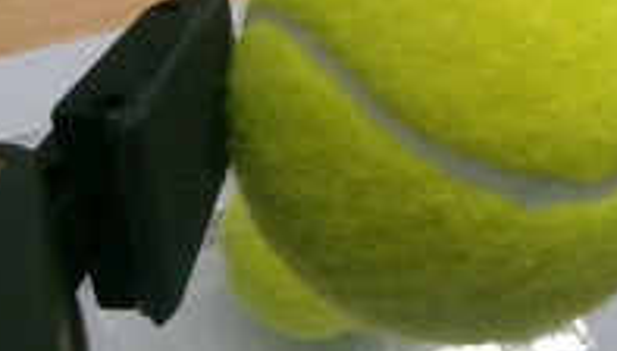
Input: Could you estimate how far the spot at pixel (126, 170) is from the camera?
[a] 0.12m
[b] 0.08m
Output: b
Input: Estimate how far from the lens the spot at pixel (499, 10) is.
[a] 0.08m
[b] 0.04m
Output: a
Input: What's the distance to the spot at pixel (104, 83) from the camera position?
[a] 0.09m
[b] 0.15m
Output: a
